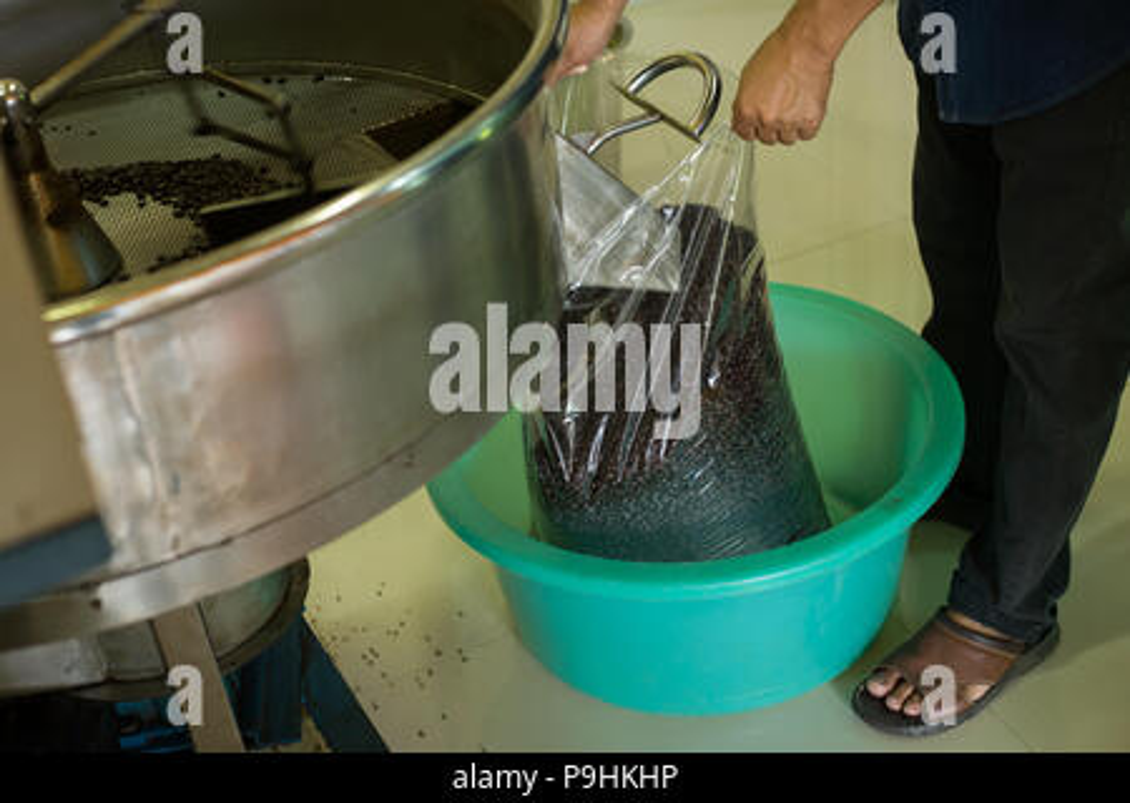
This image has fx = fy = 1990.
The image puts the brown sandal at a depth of 2.11 m.
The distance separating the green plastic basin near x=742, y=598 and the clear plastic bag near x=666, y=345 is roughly 0.27 m.
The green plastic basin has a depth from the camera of 1.97 m.
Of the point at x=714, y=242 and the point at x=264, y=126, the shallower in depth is the point at x=264, y=126.
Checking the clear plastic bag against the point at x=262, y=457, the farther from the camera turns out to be the clear plastic bag.
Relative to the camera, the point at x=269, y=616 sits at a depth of 1.74 m.
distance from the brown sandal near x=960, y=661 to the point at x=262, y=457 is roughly 1.11 m
